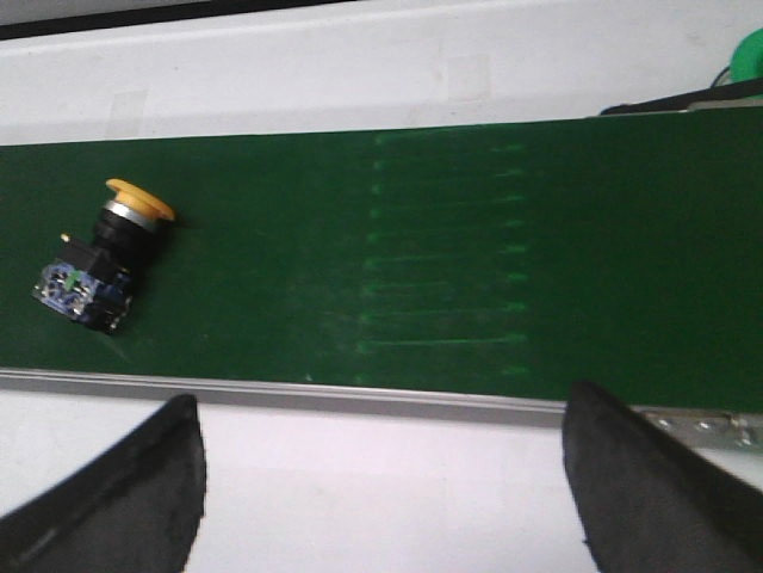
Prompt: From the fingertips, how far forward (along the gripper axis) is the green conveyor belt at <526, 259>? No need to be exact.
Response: 17 cm

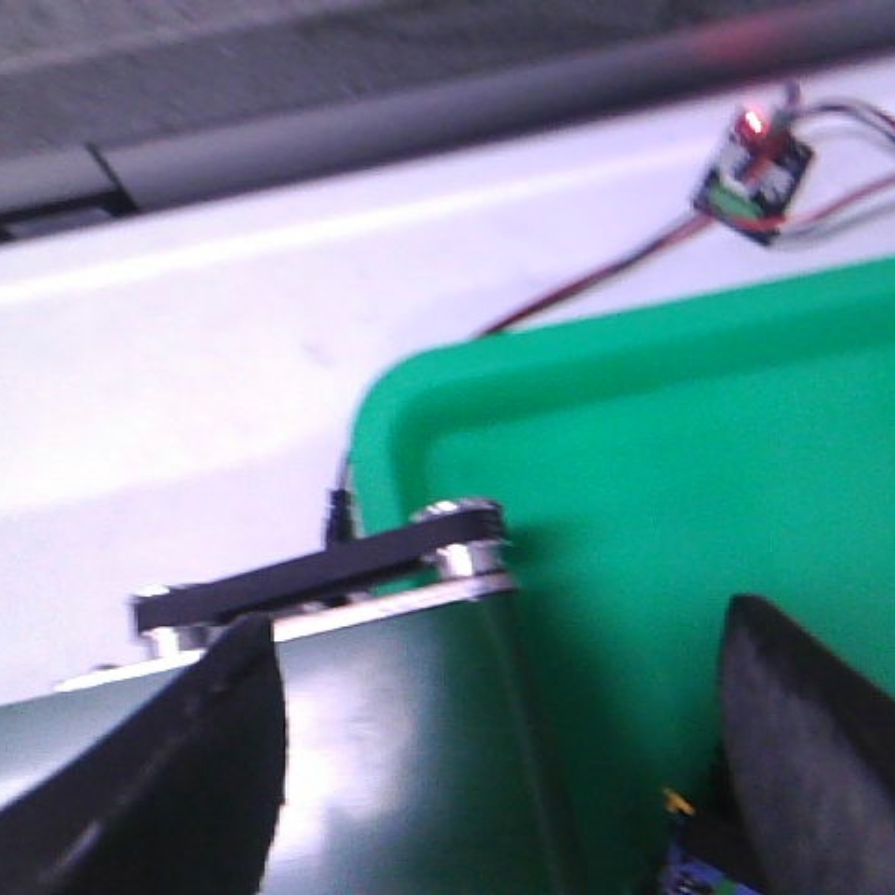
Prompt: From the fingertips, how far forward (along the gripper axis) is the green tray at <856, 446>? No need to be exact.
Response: 21 cm

